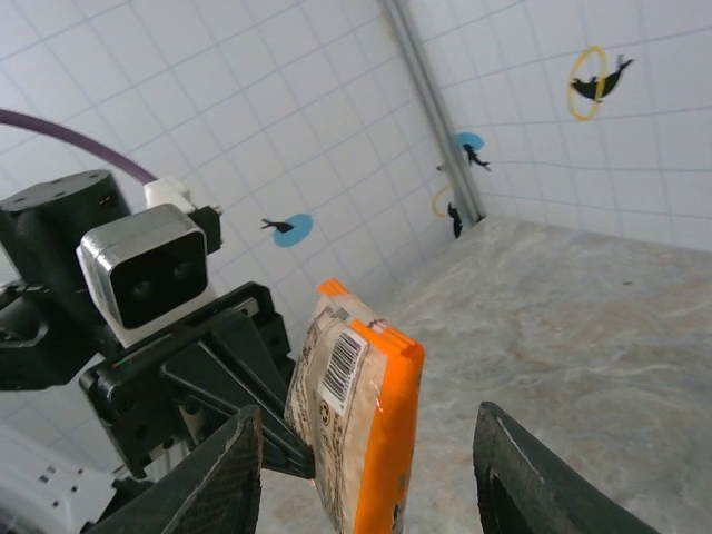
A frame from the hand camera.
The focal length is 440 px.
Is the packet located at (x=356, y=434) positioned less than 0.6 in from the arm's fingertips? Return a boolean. false
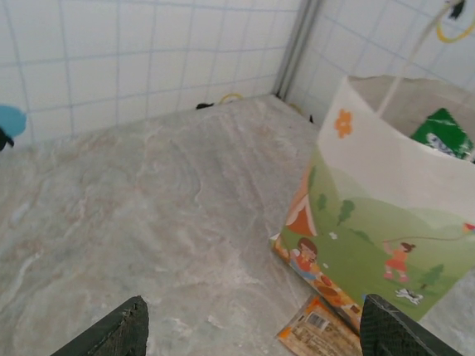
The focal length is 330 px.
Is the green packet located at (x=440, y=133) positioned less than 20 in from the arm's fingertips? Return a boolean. true
